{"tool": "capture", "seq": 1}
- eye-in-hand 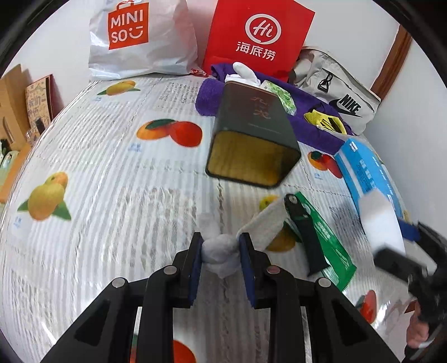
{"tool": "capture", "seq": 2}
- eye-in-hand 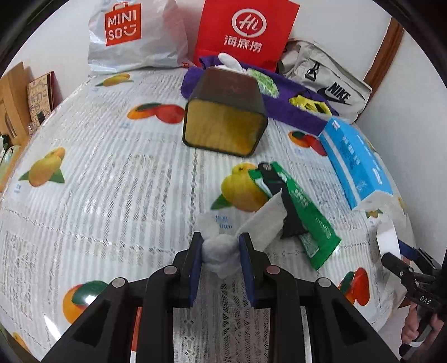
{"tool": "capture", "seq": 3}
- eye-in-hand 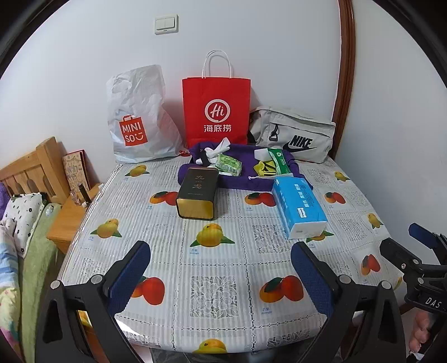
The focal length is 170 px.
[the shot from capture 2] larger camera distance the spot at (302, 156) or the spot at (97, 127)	The spot at (302, 156)
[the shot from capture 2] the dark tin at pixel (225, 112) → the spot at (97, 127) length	170 mm
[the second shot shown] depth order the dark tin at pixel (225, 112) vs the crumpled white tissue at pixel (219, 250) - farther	The dark tin
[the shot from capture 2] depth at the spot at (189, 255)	91 mm
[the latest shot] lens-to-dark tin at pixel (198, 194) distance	352 mm
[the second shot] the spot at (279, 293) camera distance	61 mm
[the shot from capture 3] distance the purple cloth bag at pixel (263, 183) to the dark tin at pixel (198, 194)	188 mm
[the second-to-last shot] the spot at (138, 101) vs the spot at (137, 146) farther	The spot at (138, 101)
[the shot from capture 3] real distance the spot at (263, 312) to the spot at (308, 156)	571 mm
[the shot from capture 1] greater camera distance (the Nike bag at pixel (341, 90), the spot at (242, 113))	The Nike bag at pixel (341, 90)
